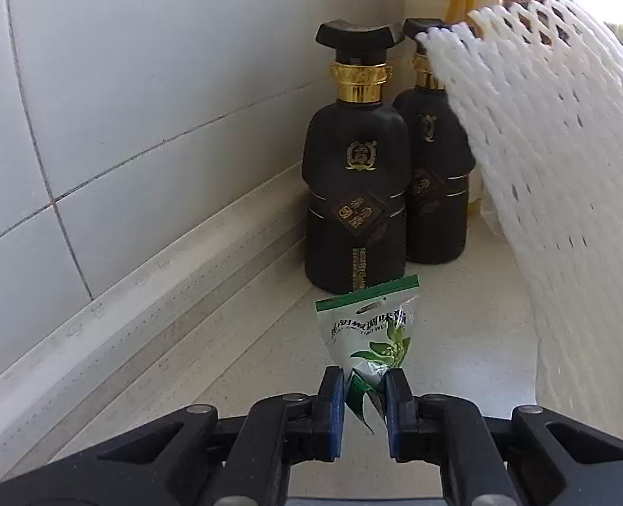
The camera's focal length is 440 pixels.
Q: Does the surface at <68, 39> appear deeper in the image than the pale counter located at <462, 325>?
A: No
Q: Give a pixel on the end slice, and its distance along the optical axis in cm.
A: This image doesn't seem to have an end slice in it.
